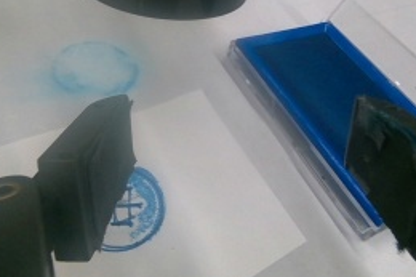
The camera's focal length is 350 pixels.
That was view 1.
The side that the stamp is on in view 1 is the left.
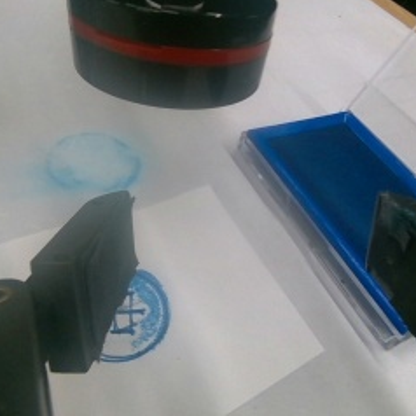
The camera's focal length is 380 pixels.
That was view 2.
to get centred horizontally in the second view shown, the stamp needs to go right.
